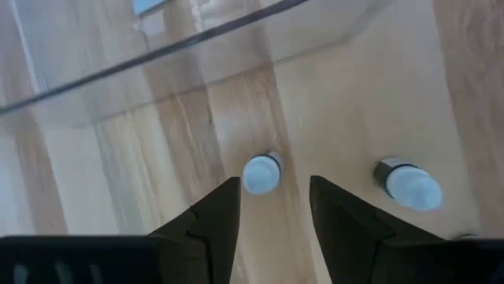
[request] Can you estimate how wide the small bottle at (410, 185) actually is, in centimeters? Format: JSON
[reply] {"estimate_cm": 1.9}
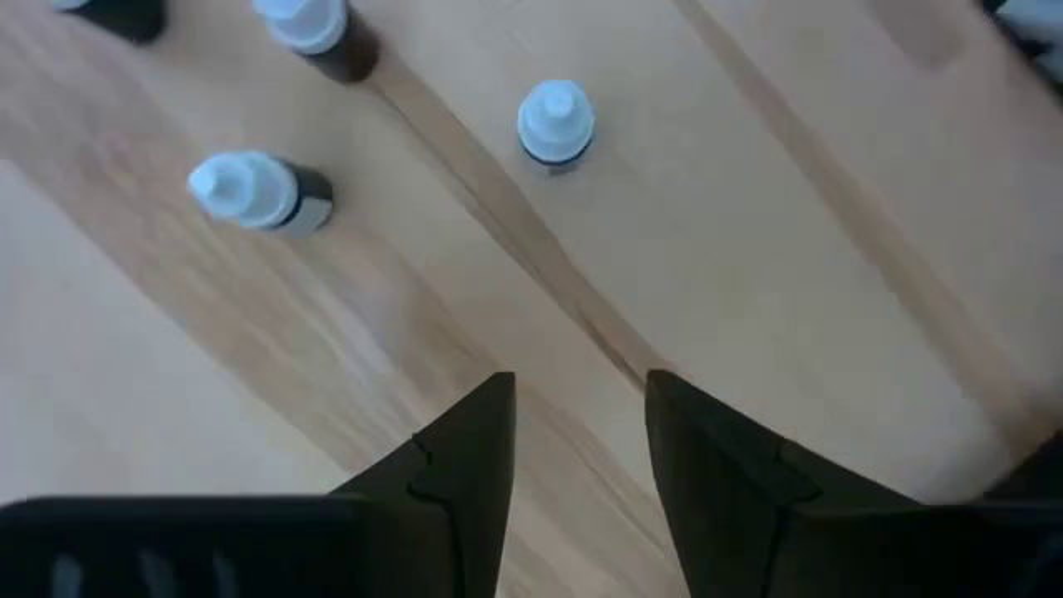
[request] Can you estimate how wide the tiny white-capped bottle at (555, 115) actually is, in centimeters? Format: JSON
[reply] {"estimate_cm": 1.9}
